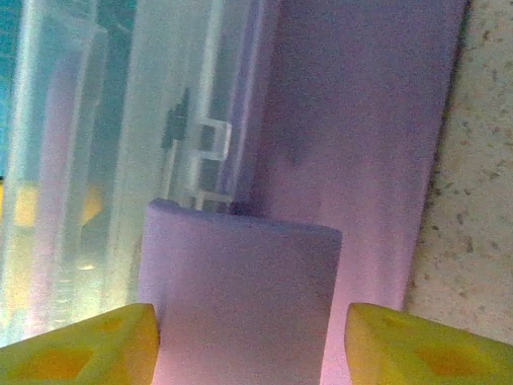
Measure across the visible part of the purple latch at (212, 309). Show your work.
True size ≈ 4.4 cm
Edge pixels: (140, 298), (326, 328)
Size in the image = √((326 - 140)² + (328 - 298)²) = 188 px
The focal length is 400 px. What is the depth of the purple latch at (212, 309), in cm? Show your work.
Distance = focal length · true size / size in the image = 400 · 4.4 / 188 = 9.4 cm
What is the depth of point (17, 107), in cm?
10.0
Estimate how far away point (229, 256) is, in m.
0.090
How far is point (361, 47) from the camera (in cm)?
11.9
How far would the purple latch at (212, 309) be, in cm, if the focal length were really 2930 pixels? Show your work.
Distance = focal length · true size / size in the image = 2930 · 4.4 / 188 = 68.6 cm
